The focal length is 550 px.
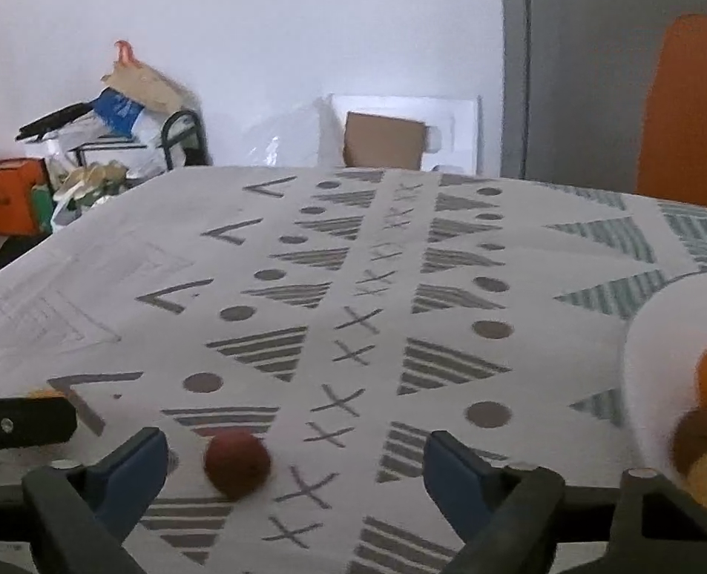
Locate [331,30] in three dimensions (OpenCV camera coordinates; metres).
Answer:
(-0.050, -0.771, 1.542)

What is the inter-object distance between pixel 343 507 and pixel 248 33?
170.9 centimetres

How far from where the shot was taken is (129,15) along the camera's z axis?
166.6cm

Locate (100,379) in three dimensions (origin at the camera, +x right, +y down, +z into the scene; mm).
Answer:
(-120, 44, 243)

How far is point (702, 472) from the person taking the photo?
0.15 metres

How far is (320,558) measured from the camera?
16.8cm

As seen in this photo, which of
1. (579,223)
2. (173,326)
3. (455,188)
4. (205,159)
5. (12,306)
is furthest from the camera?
(205,159)

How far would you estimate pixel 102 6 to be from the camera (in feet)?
5.46

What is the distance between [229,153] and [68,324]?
1.66 metres

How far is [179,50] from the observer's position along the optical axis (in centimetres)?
169.6

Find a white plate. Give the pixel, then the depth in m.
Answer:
[656,327], 0.209 m

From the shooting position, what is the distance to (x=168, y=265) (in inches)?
13.46

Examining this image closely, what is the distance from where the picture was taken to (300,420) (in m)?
0.22

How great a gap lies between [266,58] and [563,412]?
1663 millimetres

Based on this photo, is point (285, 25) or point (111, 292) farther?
point (285, 25)

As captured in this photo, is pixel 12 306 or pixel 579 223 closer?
pixel 12 306

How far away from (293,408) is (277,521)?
58 millimetres

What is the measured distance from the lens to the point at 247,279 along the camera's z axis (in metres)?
0.32

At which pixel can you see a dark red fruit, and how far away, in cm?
(237, 464), 18.6 cm
